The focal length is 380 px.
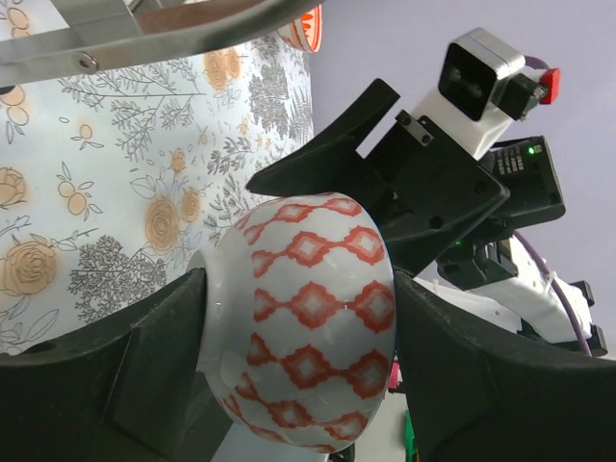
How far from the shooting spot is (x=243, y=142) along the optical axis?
0.418 m

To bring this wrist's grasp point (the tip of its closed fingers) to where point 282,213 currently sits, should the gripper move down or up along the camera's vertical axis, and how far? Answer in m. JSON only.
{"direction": "up", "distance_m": 0.027}

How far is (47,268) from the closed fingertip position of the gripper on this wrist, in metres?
0.136

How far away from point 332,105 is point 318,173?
1.692 feet

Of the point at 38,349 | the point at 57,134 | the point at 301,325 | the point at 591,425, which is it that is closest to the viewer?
the point at 591,425

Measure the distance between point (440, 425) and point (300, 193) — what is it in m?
0.194

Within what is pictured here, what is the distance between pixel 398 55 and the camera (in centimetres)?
68.0

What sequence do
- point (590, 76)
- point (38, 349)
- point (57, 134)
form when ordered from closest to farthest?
point (38, 349)
point (57, 134)
point (590, 76)

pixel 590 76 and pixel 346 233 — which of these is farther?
pixel 590 76

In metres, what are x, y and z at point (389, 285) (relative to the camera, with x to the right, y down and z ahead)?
(0.032, 0.018, 0.137)

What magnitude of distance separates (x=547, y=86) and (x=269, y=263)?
0.198 meters

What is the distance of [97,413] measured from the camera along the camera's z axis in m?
0.069

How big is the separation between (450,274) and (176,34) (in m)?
0.317

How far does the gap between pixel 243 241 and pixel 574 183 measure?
723 millimetres

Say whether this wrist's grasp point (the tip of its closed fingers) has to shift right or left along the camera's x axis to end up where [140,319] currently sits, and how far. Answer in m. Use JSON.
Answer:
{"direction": "left", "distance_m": 0.039}

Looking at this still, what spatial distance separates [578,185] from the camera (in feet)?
2.162

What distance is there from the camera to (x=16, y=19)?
0.577ft

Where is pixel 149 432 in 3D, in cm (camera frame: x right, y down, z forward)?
(-3.7, 4.9, 9.3)

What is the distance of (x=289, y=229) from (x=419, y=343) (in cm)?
6.1

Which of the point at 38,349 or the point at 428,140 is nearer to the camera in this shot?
the point at 38,349

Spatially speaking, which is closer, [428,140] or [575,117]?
[428,140]

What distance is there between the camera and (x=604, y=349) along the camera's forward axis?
0.439 metres

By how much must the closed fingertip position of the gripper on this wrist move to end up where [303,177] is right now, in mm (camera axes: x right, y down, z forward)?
(4, -57, 109)

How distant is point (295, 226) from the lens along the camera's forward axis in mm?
143

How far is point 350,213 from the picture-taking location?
15.2 centimetres

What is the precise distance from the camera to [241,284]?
5.41 inches

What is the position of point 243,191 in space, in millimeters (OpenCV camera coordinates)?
(-63, -49, 422)
